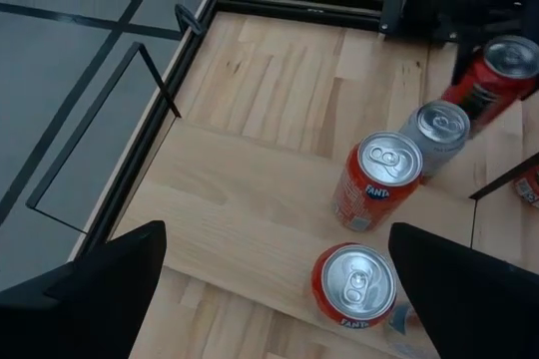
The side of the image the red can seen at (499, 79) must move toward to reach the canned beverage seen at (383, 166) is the left.
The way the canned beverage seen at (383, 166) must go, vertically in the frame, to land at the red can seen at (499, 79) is up.
